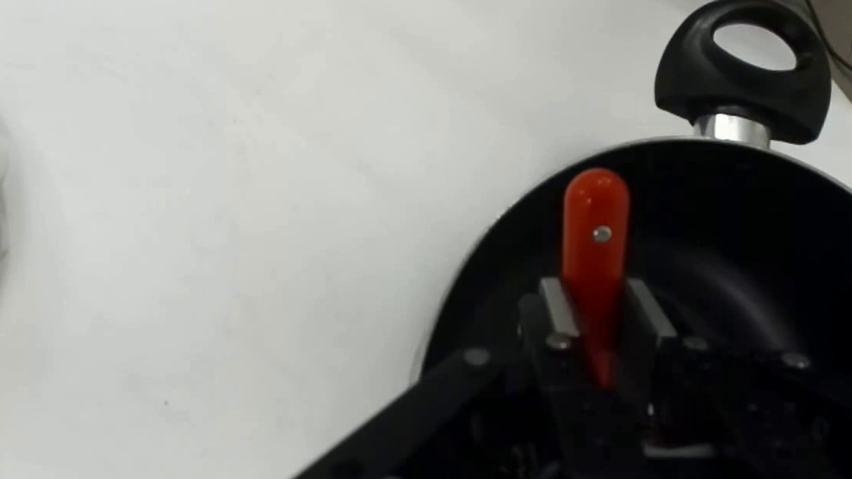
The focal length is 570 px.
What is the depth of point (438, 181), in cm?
33.1
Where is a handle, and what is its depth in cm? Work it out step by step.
Location: (707, 84)
Edge pixels: (665, 48), (829, 81)
Apparent span = sqrt((829 - 665)^2 + (81 - 48)^2) = 167 px
True span ≈ 7.6 cm
Distance from the camera = focal length * true span / apparent span = 570 * 7.6 / 167 = 25.9 cm
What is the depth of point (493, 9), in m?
0.37
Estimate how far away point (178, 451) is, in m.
0.27
